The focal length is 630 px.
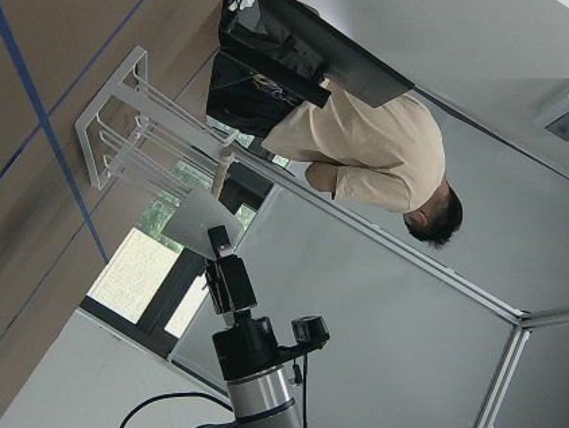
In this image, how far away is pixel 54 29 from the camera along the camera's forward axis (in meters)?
0.546

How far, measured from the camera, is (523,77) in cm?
268.1

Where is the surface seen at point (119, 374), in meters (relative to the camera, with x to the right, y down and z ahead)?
(-0.611, 0.593, 2.345)

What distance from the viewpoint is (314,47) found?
119.6 cm

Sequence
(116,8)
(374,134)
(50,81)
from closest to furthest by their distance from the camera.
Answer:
1. (50,81)
2. (116,8)
3. (374,134)

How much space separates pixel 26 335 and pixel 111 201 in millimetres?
268

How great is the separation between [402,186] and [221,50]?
2.924 feet

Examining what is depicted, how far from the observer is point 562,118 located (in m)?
2.638

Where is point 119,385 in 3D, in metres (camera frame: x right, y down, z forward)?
(-0.609, 0.630, 2.337)

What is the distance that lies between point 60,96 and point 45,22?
0.128 metres

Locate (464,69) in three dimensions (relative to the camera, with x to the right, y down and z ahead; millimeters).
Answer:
(820, -658, 2842)

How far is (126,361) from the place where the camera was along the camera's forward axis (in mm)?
2360

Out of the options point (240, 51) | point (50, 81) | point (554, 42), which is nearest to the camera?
point (50, 81)

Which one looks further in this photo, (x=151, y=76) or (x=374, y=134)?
(x=374, y=134)

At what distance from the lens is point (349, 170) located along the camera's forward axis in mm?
2019

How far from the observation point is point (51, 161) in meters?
0.725

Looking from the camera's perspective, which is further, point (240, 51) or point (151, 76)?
point (240, 51)

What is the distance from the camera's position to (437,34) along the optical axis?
2719 millimetres

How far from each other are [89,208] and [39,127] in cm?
36.9

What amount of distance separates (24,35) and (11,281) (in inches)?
17.31

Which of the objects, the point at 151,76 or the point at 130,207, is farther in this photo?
the point at 130,207

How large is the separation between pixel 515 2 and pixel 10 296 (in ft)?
6.987

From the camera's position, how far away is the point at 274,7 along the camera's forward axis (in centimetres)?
111.0
